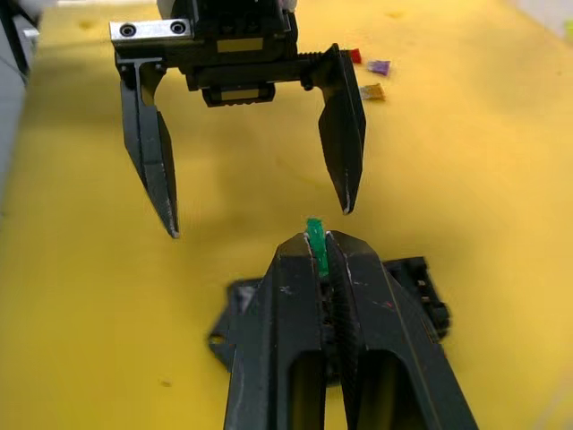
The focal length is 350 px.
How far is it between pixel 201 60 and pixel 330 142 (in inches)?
2.66

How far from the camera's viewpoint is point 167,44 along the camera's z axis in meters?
0.142

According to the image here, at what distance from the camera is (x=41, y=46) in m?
0.288

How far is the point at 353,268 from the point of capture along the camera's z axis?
7.4cm

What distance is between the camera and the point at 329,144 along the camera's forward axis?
6.63 inches

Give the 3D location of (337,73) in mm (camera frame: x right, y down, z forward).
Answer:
(24, -63, 161)

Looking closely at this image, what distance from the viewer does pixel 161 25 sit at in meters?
0.139

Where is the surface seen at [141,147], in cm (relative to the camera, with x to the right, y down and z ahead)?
(-5.5, -2.4, 13.5)

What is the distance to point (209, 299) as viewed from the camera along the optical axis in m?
0.166

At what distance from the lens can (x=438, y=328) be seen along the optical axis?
0.160 m

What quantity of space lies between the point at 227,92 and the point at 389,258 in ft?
0.394

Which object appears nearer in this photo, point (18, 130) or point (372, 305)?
point (372, 305)

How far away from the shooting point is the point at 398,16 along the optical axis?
1.311 ft

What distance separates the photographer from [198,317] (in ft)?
0.526

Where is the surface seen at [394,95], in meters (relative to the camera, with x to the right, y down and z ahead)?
(0.090, -0.096, 0.293)

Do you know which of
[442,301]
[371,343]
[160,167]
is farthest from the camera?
[442,301]

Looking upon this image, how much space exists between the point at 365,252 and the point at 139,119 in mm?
105

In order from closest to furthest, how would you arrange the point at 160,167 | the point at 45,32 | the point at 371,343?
the point at 371,343
the point at 160,167
the point at 45,32

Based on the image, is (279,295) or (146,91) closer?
(279,295)

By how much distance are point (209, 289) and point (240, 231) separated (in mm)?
37

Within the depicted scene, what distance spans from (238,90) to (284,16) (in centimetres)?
4.1

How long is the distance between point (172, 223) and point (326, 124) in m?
0.087

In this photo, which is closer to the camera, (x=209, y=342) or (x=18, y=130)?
(x=209, y=342)
